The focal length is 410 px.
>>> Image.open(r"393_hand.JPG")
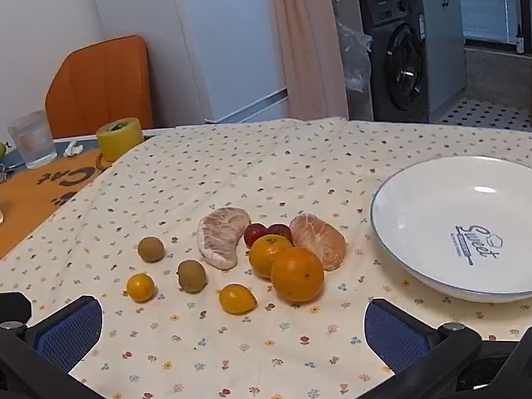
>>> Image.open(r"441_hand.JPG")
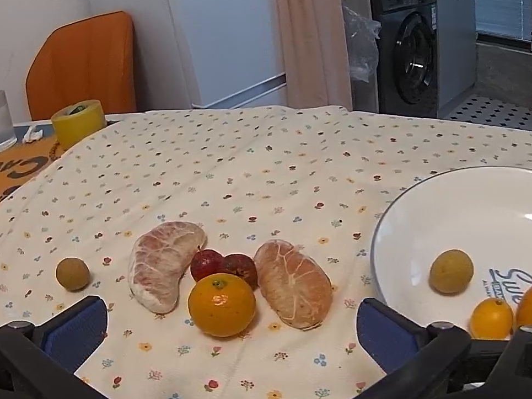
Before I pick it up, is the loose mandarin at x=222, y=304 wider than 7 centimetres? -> No
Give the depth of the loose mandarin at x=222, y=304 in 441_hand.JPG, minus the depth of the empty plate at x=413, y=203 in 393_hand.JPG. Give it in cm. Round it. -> -14 centimetres
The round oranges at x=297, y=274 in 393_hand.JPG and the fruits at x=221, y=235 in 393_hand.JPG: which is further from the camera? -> The fruits
